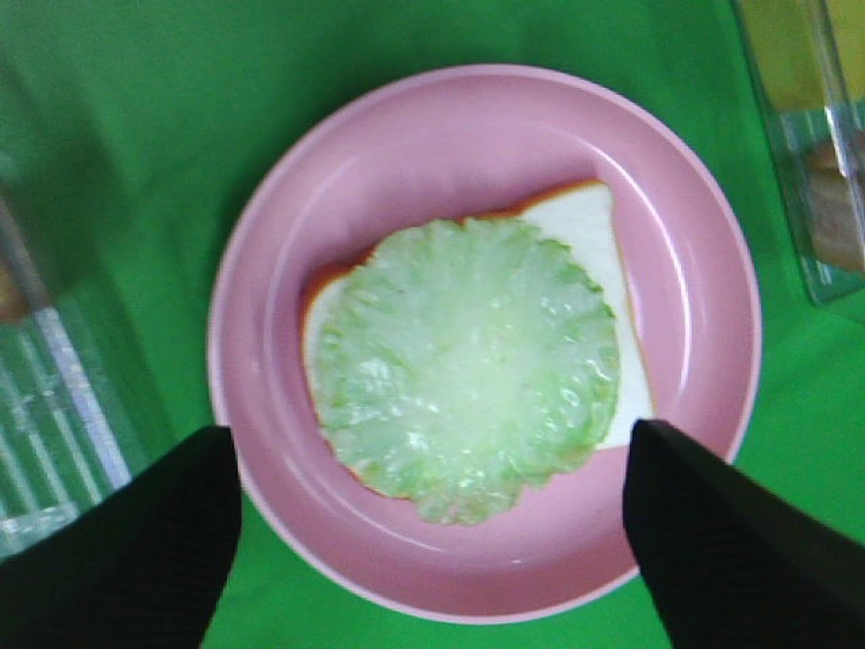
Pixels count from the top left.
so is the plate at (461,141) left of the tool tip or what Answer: No.
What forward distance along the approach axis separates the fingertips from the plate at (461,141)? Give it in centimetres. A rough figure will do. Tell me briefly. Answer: I'd say 15 centimetres.
